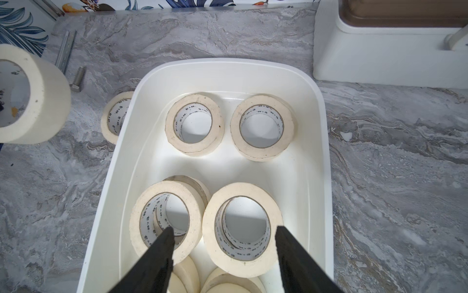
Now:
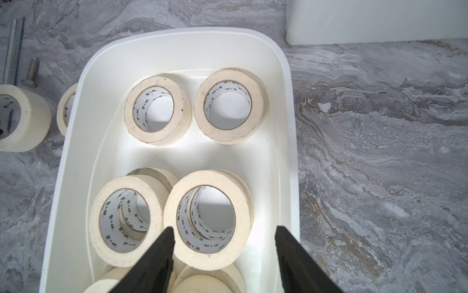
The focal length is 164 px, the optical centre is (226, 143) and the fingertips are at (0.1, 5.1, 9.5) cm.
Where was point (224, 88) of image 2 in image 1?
[256, 110]
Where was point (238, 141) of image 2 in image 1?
[268, 159]
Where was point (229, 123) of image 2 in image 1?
[261, 142]
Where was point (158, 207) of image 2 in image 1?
[197, 212]
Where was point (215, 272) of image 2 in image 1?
[245, 281]
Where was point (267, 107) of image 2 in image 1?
[296, 131]
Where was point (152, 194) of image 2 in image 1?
[193, 200]
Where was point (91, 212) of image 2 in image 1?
[133, 211]
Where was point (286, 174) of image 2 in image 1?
[318, 192]
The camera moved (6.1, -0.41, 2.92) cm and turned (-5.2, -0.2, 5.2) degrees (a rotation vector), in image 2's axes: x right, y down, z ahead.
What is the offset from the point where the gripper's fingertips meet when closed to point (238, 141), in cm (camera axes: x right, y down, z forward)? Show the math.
Same point in image 1: (268, 159)
Lens distortion: small
Without the rotation = (268, 159) rotated by (5.2, 0.2, -5.2) degrees = (269, 140)
Disparity in x = 269 - 238 = 31 px
Pixels from centre = 269 - 226 = 43 px
Depth = (focal length · move right - pixels from centre · move ahead) / disparity = (164 · 6.1 - 43 · 2.92) / 31 = (1000.4 - 125.56) / 31 = 874.84 / 31 = 28.2 cm
Right of the camera = (x - centre x) · depth / focal length = (238 - 226) · 28.2 / 164 = 2.1 cm
Down from the camera = (y - centre y) · depth / focal length = (141 - 143) · 28.2 / 164 = -0.3 cm
Offset = (right, down, depth) - fingertips = (2.1, -0.3, 28.2) - (0.1, 5.1, 9.5) = (2.0, -5.4, 18.7) cm
If I closed now, would that point be between the fingertips? no
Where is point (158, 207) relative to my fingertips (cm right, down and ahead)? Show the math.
Same point in image 1: (197, 212)
Lens distortion: small
Without the rotation = (197, 212) rotated by (5.2, 0.2, -5.2) degrees = (204, 197)
Disparity in x = 204 - 158 = 46 px
Pixels from centre = 204 - 226 = -22 px
Depth = (focal length · move right - pixels from centre · move ahead) / disparity = (164 · 6.1 - (-22) · 2.92) / 46 = (1000.4 - (-64.24)) / 46 = 1064.64 / 46 = 23.1 cm
Right of the camera ≈ -9.6 cm
Down from the camera ≈ 8.3 cm
Offset = (right, down, depth) - fingertips = (-9.6, 8.3, 23.1) - (0.1, 5.1, 9.5) = (-9.7, 3.2, 13.6) cm
If I closed now, would that point be between the fingertips? no
